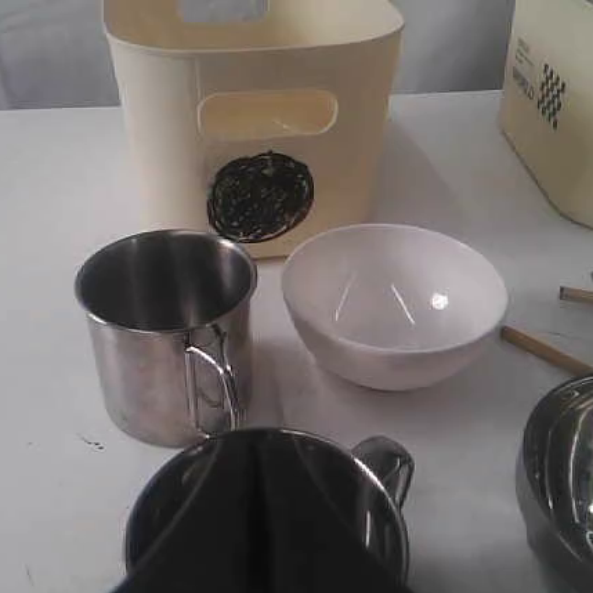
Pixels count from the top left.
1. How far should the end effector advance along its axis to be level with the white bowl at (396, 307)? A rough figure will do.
28cm
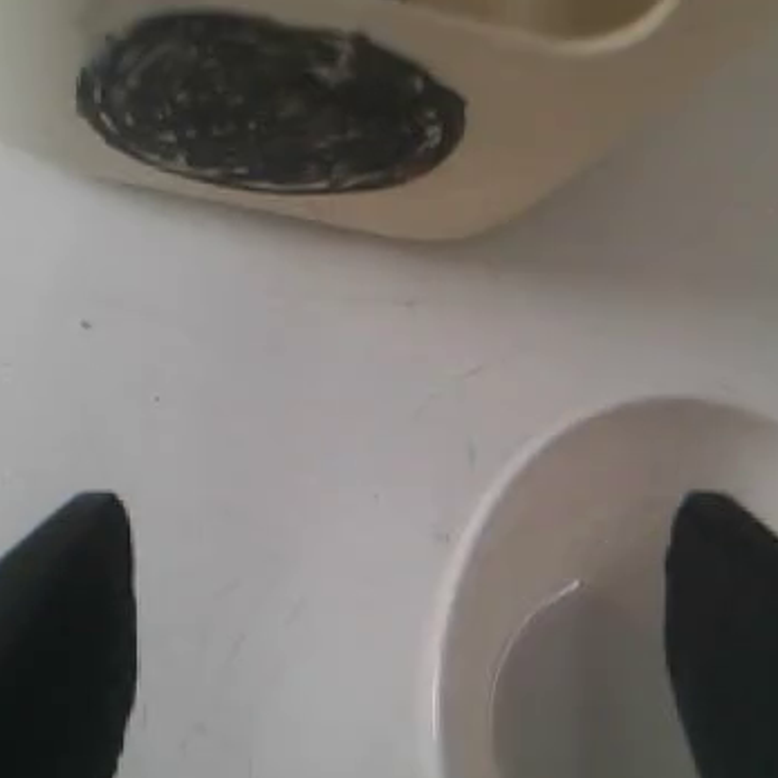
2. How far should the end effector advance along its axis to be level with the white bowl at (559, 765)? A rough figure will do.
8cm
